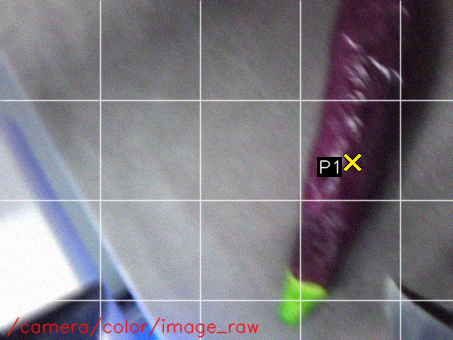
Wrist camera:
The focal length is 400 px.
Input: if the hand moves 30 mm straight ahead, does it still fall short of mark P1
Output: yes
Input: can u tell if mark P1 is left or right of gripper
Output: right
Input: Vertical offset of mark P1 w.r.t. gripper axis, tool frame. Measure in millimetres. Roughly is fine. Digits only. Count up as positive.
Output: 30
